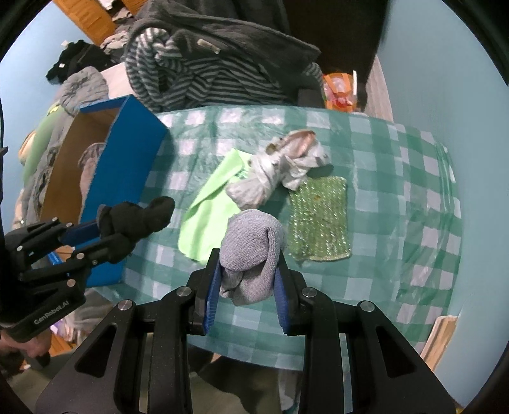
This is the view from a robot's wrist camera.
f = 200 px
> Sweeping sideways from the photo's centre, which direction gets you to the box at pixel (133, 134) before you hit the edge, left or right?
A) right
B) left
B) left
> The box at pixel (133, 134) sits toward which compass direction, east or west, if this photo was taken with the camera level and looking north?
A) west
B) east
A) west
